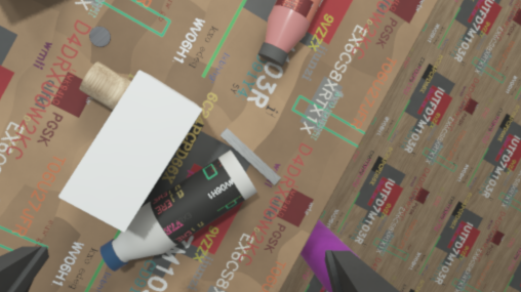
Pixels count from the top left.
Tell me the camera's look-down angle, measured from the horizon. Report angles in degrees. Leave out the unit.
76
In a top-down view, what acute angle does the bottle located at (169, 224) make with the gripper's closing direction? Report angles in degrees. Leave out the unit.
33
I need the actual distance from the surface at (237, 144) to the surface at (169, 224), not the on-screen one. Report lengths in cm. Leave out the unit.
11
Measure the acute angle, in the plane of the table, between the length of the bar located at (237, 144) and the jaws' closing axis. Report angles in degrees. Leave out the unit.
42
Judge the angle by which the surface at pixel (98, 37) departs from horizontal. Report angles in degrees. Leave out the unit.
0
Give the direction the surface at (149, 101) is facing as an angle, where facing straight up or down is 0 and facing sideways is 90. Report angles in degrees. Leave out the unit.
0
